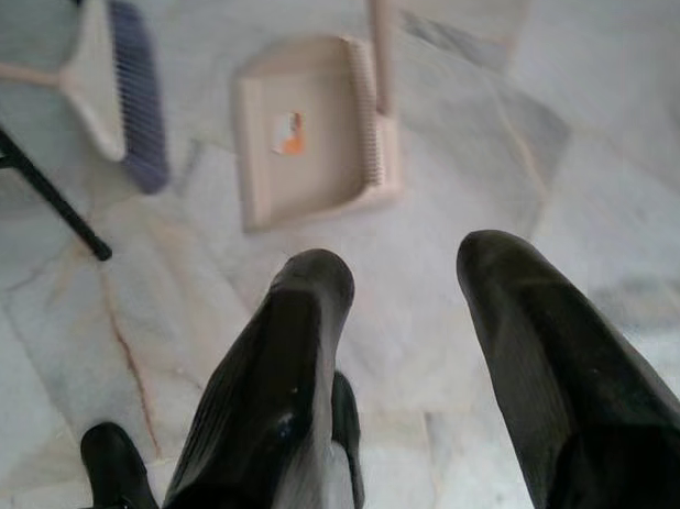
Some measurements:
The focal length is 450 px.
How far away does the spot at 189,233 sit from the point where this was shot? 68.2 centimeters.
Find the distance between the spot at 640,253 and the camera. Maybe 63.5 centimeters.
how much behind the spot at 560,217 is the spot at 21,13 Something like 17.4 centimeters.
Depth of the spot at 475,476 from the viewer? I'd estimate 60.6 centimeters.
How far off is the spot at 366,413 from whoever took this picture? Maybe 62.8 centimeters.
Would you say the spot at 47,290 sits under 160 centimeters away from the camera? Yes.
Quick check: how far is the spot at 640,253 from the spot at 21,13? It comes to 114.1 centimeters.
